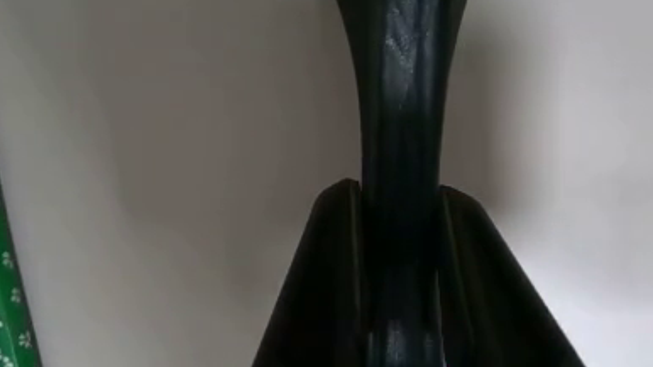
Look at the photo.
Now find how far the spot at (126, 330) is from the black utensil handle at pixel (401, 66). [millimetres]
110 millimetres.
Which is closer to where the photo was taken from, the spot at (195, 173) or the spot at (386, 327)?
The spot at (386, 327).
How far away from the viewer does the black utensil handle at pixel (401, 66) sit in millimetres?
103 millimetres.
